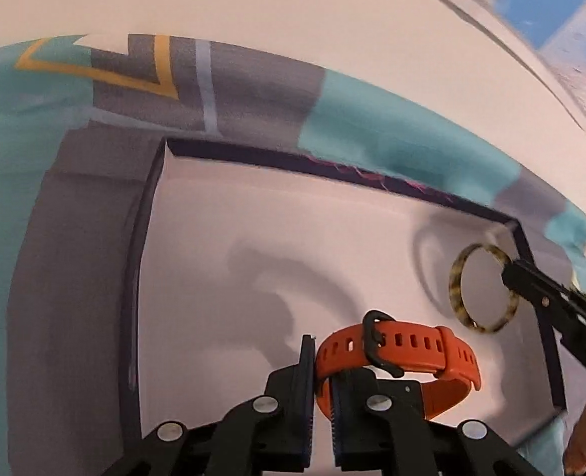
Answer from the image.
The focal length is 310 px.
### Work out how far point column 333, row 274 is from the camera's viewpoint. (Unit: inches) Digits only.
6.7

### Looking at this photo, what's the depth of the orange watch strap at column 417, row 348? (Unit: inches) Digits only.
3.3

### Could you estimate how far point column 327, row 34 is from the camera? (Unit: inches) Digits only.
7.3

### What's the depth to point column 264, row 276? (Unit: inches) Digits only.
6.1

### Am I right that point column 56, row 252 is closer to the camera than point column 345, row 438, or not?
No.

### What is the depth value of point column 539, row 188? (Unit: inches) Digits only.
12.0

